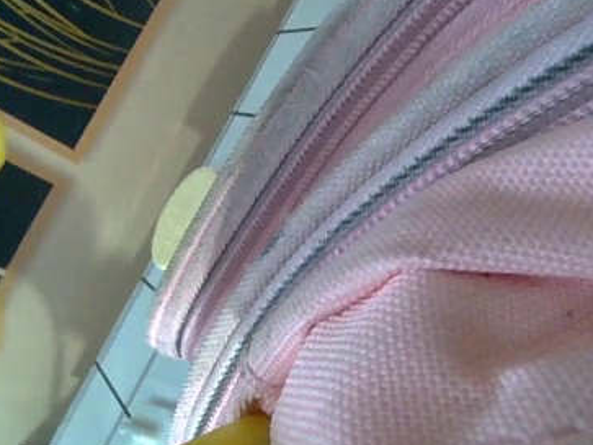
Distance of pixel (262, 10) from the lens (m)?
0.763 meters from the camera.
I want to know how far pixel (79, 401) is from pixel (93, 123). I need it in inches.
Approximately 11.6 inches.
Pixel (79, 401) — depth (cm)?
I'd say 66.0 centimeters.
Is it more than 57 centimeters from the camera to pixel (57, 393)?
yes
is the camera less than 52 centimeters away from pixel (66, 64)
no
